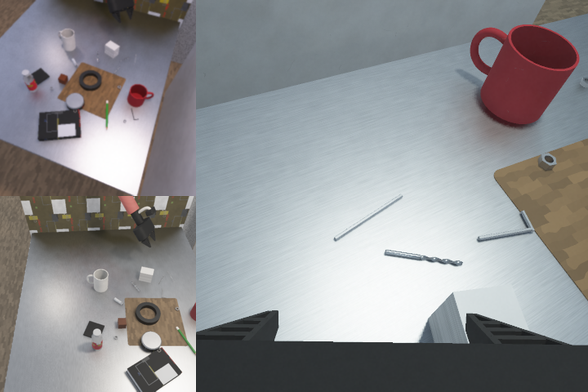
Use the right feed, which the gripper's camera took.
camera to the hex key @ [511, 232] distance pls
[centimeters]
36.5 centimeters.
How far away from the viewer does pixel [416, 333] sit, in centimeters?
29.8 centimeters.
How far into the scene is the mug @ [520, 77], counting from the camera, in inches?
16.4 inches.
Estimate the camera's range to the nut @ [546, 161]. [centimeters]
43.3 centimeters.
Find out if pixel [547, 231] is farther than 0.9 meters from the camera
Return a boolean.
False
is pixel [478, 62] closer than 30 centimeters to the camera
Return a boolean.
False
